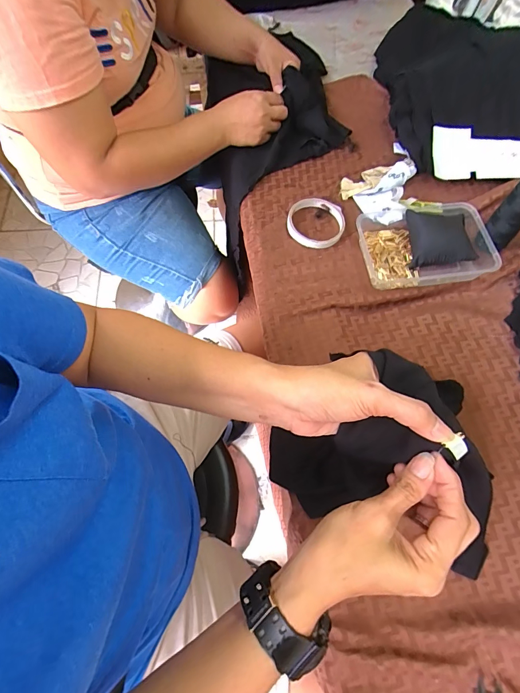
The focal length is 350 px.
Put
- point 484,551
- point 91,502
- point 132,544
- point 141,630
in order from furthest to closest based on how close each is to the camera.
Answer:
1. point 484,551
2. point 141,630
3. point 132,544
4. point 91,502

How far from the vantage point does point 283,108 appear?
0.556 metres

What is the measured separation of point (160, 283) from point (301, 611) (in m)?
0.607

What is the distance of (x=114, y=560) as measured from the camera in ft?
0.893

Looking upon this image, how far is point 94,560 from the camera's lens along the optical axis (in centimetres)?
26.9

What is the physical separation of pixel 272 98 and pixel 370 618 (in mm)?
708

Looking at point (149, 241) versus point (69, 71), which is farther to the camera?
point (149, 241)

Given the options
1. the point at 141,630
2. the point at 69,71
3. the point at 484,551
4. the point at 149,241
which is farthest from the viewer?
the point at 149,241

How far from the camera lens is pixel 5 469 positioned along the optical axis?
0.215m

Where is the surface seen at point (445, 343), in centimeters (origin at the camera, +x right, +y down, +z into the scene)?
(25.0, -0.3, 46.6)

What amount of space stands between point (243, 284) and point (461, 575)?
0.582 metres

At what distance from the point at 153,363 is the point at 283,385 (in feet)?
0.405

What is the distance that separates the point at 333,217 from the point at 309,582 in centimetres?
47.1

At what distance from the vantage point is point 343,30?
0.761 m

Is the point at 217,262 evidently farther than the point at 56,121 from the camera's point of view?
Yes

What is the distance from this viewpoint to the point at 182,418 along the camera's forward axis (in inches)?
20.45

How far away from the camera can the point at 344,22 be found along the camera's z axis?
770mm

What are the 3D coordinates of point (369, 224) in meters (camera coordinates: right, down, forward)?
(0.165, -0.183, 0.518)

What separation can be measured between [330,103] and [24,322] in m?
0.660

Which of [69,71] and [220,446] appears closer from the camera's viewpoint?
[69,71]

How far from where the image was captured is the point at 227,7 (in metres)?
0.608

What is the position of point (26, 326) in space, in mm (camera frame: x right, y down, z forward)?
(-172, -15, 254)

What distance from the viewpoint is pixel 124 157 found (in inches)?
19.33
